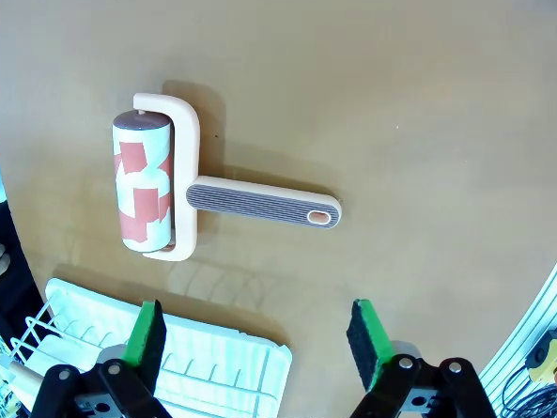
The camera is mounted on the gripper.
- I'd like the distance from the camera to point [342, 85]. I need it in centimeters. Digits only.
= 20.8
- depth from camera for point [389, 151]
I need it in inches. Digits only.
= 8.9
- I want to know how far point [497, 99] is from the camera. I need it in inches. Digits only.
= 7.4
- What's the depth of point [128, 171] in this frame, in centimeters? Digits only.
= 22.0
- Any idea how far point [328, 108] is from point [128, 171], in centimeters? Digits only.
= 14.3
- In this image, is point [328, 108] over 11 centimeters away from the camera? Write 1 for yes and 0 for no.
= 1
